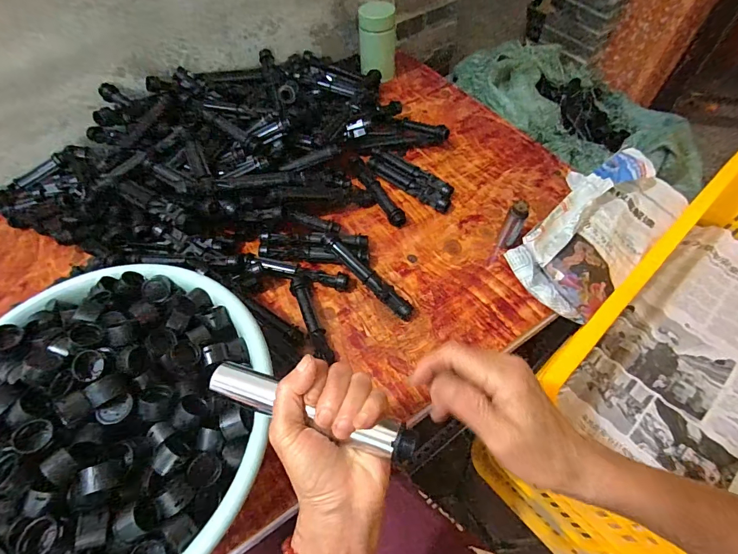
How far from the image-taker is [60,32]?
1.691ft

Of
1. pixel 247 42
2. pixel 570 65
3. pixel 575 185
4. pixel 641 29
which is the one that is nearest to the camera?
pixel 575 185

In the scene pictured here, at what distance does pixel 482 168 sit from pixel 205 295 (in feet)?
1.493

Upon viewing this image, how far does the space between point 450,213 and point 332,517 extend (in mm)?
436

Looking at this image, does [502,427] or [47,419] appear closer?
[502,427]

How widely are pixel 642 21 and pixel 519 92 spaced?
0.990 meters

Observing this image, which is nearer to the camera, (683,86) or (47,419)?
(47,419)

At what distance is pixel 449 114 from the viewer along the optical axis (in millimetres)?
698

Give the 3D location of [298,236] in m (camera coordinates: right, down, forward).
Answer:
(-0.096, -0.055, 0.535)

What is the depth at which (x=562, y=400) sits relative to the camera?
524mm

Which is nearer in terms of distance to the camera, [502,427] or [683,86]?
[502,427]

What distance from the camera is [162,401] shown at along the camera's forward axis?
320mm

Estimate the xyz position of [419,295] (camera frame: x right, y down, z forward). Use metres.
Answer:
(0.065, 0.023, 0.498)

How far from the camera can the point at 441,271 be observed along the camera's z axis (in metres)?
0.520

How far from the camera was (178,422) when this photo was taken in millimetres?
319

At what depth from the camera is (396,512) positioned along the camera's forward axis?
0.488m

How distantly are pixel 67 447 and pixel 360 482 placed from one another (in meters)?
0.218

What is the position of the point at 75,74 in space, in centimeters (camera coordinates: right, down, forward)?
(-41.4, -28.5, 55.2)

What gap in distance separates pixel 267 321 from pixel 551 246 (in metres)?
0.336

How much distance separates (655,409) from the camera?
0.514 meters

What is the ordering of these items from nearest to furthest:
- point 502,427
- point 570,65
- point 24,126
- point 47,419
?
point 502,427
point 47,419
point 24,126
point 570,65

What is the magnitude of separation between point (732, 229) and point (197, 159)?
2.851ft

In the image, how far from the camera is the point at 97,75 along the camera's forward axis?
570 millimetres
